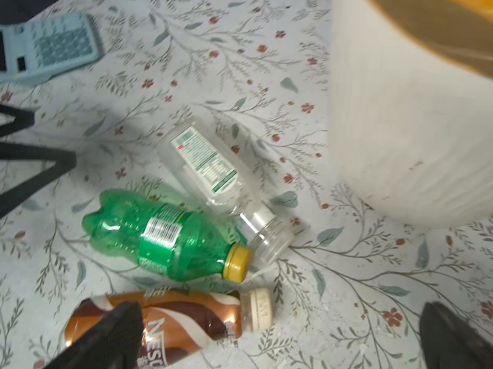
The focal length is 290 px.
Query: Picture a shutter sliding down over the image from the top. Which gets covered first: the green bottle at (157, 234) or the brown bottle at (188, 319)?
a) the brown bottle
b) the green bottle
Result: b)
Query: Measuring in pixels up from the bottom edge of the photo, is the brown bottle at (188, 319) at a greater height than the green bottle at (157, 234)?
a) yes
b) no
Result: b)
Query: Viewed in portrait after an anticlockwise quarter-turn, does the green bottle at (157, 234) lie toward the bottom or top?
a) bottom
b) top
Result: a)
